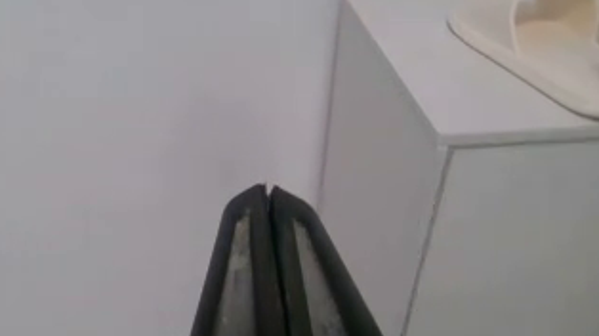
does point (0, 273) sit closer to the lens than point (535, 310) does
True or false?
False.
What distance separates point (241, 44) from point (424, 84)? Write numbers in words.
Twenty-four centimetres.
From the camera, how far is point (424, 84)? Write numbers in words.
Forty-seven centimetres.
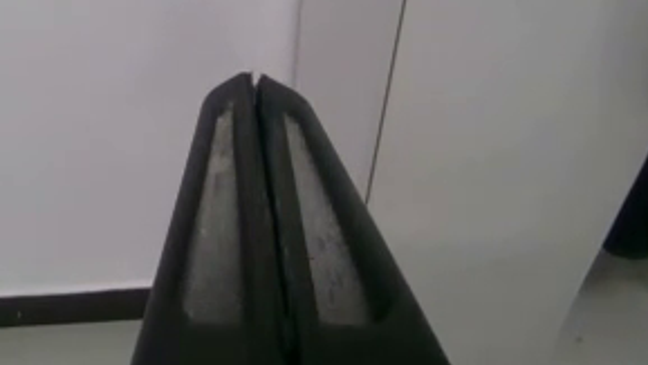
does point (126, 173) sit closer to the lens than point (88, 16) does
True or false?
False.
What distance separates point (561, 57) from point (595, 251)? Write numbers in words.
Twenty-six centimetres.
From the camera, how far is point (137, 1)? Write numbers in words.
Seventy-seven centimetres.
